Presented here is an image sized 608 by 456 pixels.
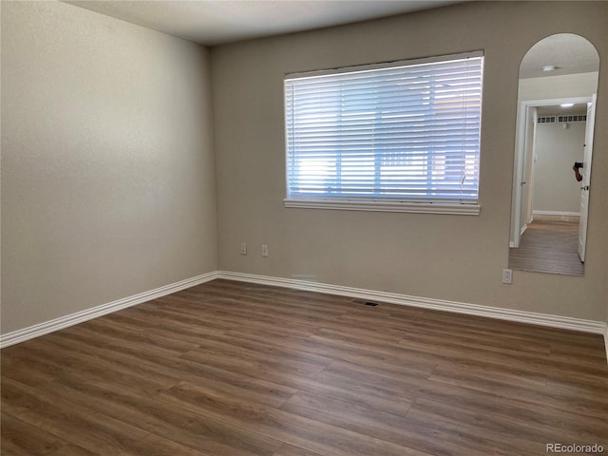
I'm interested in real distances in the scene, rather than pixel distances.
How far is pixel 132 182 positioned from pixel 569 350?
3667 millimetres

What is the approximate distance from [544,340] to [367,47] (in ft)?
9.04

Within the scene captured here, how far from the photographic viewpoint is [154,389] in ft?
7.95

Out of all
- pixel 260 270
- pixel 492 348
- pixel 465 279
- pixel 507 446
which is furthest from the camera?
pixel 260 270

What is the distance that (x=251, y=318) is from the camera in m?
3.56

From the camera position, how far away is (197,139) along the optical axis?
455 cm

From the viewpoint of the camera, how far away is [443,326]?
132 inches

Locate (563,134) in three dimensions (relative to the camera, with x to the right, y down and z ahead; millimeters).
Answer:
(1898, -684, 3154)

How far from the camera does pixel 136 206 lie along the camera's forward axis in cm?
393

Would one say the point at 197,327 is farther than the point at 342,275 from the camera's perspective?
No

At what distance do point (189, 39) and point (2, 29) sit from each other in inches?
68.9

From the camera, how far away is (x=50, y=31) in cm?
316

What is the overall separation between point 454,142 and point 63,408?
3.30 metres

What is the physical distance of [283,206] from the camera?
176 inches

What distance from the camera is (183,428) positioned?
2047 mm

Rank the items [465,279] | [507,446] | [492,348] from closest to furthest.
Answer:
[507,446], [492,348], [465,279]

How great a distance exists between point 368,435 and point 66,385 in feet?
5.66

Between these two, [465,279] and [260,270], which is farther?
[260,270]

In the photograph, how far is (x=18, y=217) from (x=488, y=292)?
3623 millimetres

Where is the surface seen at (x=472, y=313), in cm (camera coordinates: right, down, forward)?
(141, 72, 360)

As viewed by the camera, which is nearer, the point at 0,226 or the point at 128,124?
the point at 0,226

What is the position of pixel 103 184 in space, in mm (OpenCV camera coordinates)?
(-1687, -363, 3625)

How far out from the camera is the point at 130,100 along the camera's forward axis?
381 centimetres
